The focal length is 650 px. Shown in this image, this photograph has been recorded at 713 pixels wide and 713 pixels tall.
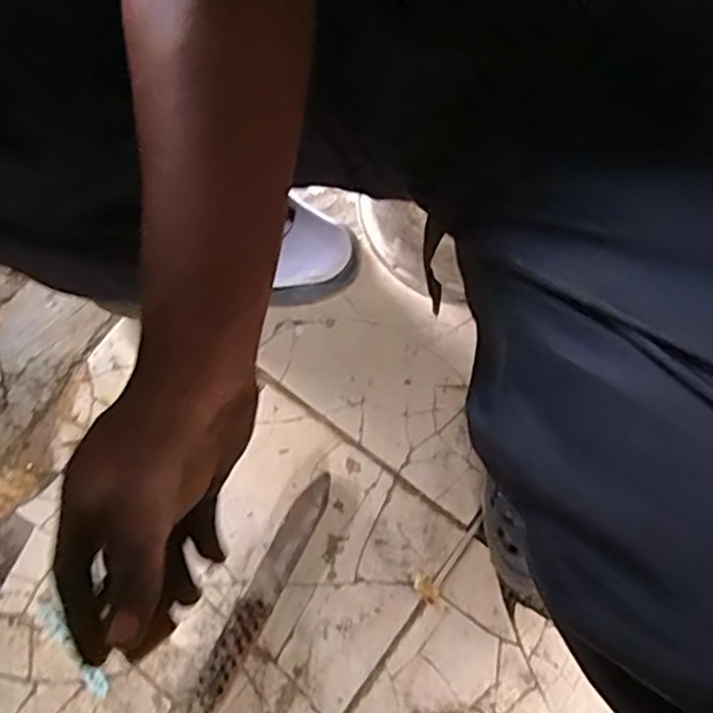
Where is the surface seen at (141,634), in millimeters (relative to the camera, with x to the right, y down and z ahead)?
(-98, 126, 299)

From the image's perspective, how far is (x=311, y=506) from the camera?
58.0 centimetres

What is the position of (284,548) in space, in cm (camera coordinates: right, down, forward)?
(-6.3, 16.7, 57.1)

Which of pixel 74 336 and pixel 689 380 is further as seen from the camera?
pixel 74 336

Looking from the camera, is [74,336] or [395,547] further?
[74,336]

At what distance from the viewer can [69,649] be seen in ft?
1.88

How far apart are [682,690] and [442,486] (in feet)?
1.40

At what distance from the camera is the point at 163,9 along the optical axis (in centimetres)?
29.2

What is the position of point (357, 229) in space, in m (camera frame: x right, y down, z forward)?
(0.001, -0.133, 0.680)

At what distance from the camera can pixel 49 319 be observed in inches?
26.38

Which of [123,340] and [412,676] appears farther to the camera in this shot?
[123,340]

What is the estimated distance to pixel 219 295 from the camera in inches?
12.04

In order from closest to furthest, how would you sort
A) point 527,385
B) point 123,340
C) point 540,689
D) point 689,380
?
1. point 689,380
2. point 527,385
3. point 540,689
4. point 123,340

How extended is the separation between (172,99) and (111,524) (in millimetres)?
196

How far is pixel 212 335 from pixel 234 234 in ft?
0.17

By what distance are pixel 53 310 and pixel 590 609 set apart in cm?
61.5

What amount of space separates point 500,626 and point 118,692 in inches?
12.93

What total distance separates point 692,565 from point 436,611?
408 mm

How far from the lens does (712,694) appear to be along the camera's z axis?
0.545 ft

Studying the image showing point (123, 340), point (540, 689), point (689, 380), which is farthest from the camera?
point (123, 340)

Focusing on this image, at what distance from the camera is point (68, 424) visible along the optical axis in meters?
0.64

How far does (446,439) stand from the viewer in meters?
0.61

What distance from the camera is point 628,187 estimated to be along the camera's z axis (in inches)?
12.19
